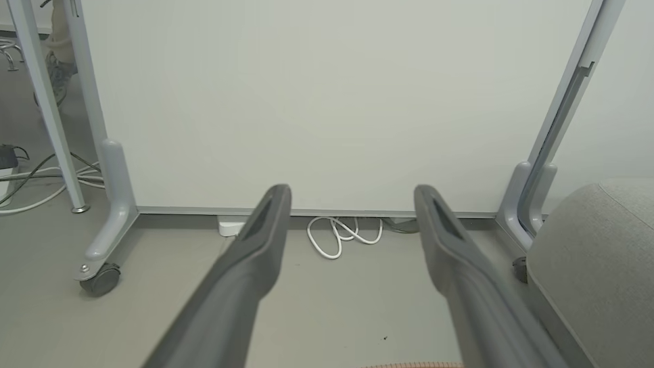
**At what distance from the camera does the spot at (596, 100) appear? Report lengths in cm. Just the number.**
70.5

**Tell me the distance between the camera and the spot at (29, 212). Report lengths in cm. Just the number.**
87.2

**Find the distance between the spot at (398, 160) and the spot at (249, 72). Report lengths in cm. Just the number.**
37.8

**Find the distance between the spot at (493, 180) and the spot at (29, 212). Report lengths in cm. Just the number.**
117.2

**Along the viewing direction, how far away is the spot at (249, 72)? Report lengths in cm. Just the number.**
64.7

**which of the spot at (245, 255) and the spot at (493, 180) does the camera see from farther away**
spot at (493, 180)

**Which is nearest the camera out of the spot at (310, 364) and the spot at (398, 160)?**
spot at (310, 364)

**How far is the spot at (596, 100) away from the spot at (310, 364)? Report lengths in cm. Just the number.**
85.1

